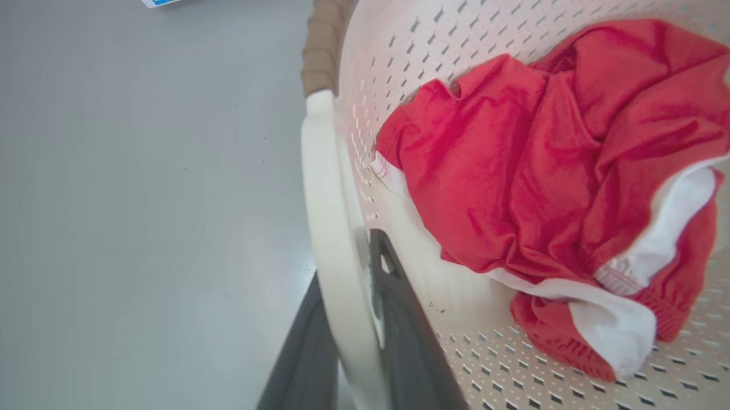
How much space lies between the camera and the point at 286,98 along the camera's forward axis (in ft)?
0.703

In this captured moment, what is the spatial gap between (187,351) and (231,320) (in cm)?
4.4

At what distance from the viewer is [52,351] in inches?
8.55

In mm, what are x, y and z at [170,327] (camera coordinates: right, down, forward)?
(-151, 104, 219)

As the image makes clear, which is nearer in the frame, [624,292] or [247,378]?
[624,292]

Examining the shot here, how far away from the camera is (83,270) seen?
0.216 metres

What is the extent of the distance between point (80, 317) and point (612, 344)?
0.363 meters

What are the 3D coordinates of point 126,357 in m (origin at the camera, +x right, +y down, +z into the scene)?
(-0.190, 0.131, 0.219)

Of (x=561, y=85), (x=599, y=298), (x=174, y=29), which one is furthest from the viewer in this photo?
(x=174, y=29)

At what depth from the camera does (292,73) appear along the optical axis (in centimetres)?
21.4

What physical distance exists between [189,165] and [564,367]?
281mm

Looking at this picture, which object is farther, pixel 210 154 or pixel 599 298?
pixel 210 154

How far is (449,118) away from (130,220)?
10.03 inches

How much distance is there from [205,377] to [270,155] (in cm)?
18.6

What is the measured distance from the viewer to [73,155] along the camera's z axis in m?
0.212

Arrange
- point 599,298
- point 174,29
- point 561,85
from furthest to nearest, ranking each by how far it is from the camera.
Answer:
1. point 174,29
2. point 561,85
3. point 599,298

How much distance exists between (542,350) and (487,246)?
6.7 centimetres

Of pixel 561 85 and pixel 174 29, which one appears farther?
pixel 174 29

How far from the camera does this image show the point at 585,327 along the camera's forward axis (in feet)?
0.450

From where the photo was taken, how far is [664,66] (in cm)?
14.9

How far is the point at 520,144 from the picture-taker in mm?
191

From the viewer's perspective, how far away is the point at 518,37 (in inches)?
6.43

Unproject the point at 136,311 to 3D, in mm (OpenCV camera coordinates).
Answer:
(-180, 92, 218)
